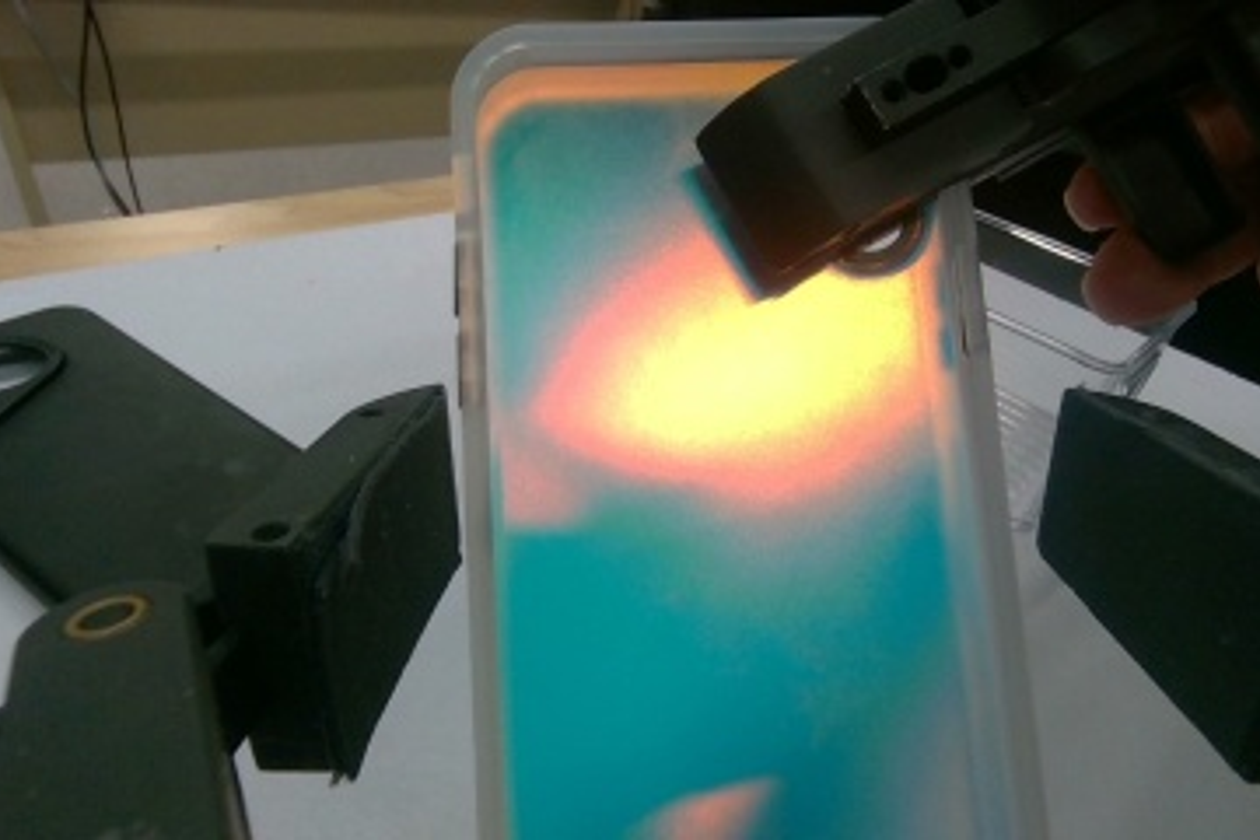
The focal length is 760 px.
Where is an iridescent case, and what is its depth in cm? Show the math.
Location: (747, 652)
Opposite edges: (467, 445), (995, 423)
Size in the image = sqrt((995 - 467)**2 + (445 - 423)**2) = 528 px
Physical size ~ 6.4 cm
Depth = focal length * physical size / size in the image = 760 * 6.4 / 528 = 9.2 cm
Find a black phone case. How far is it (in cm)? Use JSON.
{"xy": [106, 463], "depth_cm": 22.8}
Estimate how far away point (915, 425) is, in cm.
9.3
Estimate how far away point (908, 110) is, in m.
0.10
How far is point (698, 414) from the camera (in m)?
0.09
